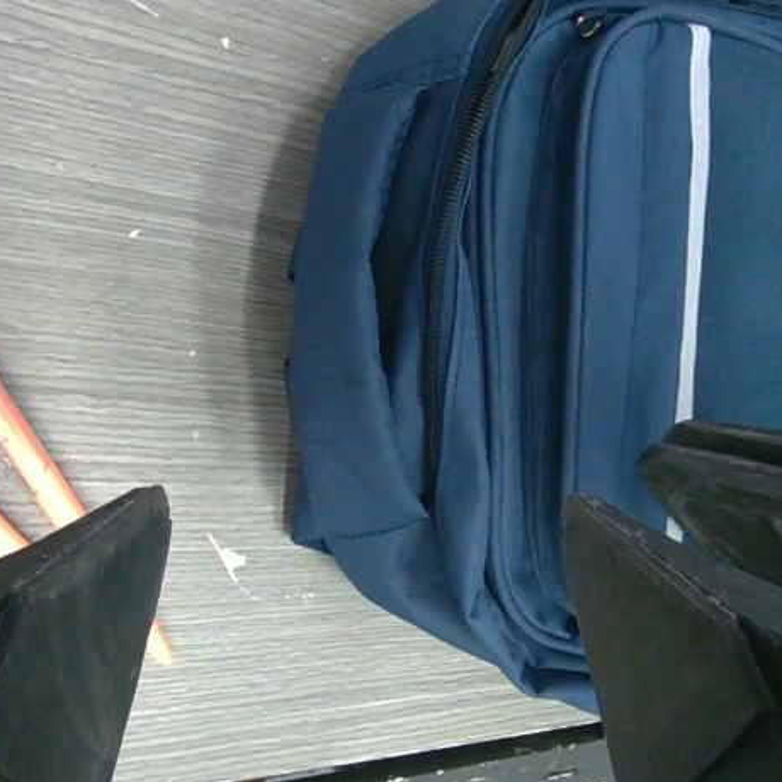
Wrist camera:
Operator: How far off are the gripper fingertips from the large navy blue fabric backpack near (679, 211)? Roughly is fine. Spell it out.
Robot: twenty centimetres
